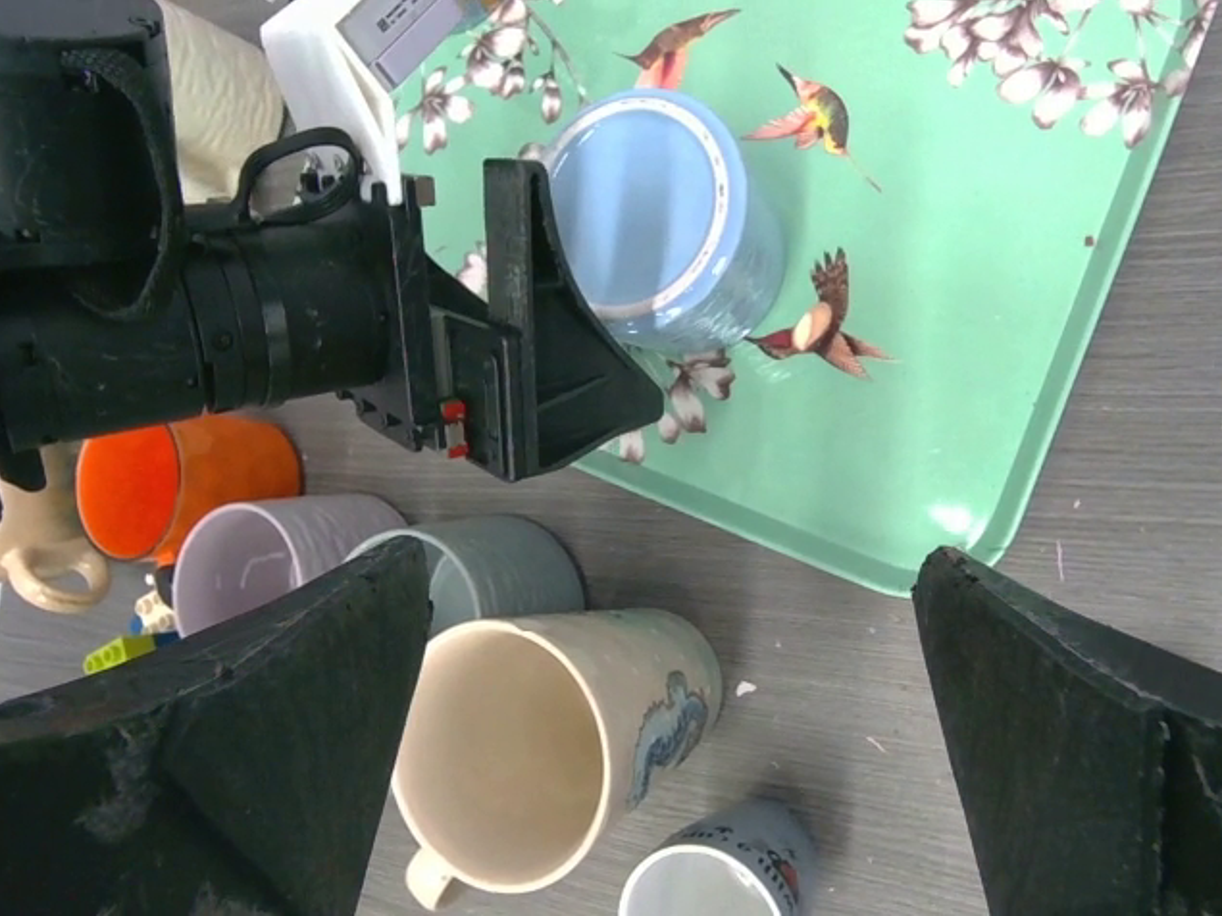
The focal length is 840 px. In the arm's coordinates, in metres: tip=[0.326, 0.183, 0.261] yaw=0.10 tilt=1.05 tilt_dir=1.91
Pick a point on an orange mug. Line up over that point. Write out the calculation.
Orange mug: at (160, 474)
Where the gripper would land: (886, 565)
Offset right in the image ≈ -0.398 m
Offset up in the image ≈ 0.054 m
Image right, in the arm's axes = (cos(yaw), sin(yaw)) = (cos(0.10), sin(0.10)) = (0.995, 0.100)
Image up, in the arm's axes = (-sin(yaw), cos(yaw)) = (-0.100, 0.995)
Move = offset right * image right + offset up * image up = -0.398 * (0.995, 0.100) + 0.054 * (-0.100, 0.995) = (-0.401, 0.014) m
New position = tip + move = (0.326, 0.183) + (-0.401, 0.014) = (-0.075, 0.197) m
Distance to move = sqrt((-0.401)^2 + 0.014^2) = 0.401 m
Lined up already (within 0.02 m)? 0.401 >= 0.02, so no
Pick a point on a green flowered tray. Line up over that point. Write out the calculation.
Green flowered tray: at (851, 449)
Where the gripper would land: (886, 565)
Offset right in the image ≈ -0.014 m
Offset up in the image ≈ 0.053 m
Image right, in the arm's axes = (cos(yaw), sin(yaw)) = (cos(0.10), sin(0.10)) = (0.995, 0.100)
Image up, in the arm's axes = (-sin(yaw), cos(yaw)) = (-0.100, 0.995)
Move = offset right * image right + offset up * image up = -0.014 * (0.995, 0.100) + 0.053 * (-0.100, 0.995) = (-0.019, 0.051) m
New position = tip + move = (0.326, 0.183) + (-0.019, 0.051) = (0.307, 0.234) m
Distance to move = sqrt((-0.019)^2 + 0.051^2) = 0.054 m
Lined up already (within 0.02 m)? 0.054 >= 0.02, so no
